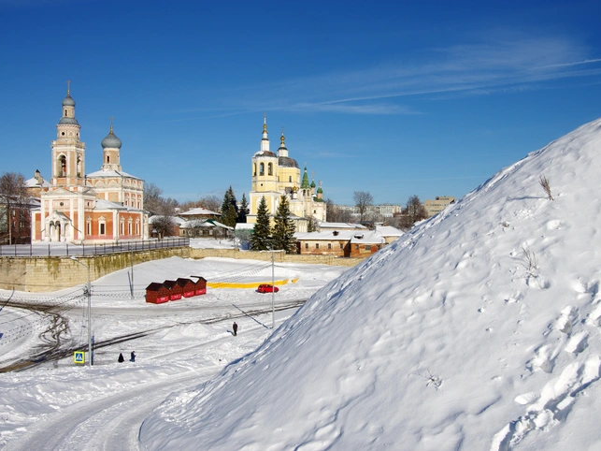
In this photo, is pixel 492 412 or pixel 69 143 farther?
pixel 69 143

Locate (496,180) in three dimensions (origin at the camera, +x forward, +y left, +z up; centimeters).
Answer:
(1342, -495, 114)

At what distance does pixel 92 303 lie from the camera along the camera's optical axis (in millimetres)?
37482

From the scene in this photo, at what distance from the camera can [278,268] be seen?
173ft

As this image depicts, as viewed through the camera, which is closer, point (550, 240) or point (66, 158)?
point (550, 240)

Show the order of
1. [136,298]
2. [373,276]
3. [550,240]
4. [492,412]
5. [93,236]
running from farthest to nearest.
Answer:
1. [93,236]
2. [136,298]
3. [373,276]
4. [550,240]
5. [492,412]

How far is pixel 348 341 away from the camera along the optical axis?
9462 mm

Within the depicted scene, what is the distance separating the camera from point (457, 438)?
649 cm

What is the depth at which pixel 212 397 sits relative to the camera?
12.8 m

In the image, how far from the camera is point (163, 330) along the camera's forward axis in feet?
98.1

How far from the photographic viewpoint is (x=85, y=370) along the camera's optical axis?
21.3 meters

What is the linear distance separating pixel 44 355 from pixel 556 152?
23881 mm

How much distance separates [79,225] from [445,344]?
52.1 m

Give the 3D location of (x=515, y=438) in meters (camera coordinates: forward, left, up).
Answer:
(6.12, -2.47, -2.45)

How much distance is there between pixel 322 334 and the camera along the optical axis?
35.3 feet

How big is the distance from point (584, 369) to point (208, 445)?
6.27 m

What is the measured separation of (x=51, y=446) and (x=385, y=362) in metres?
10.2

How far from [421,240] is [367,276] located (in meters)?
1.52

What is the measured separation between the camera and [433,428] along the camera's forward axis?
22.4ft

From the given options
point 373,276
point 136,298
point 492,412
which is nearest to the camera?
point 492,412

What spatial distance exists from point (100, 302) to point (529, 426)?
3612 centimetres

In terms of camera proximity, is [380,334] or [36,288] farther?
[36,288]

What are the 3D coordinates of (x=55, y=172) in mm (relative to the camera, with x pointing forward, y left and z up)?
(57090, 26473, 5702)
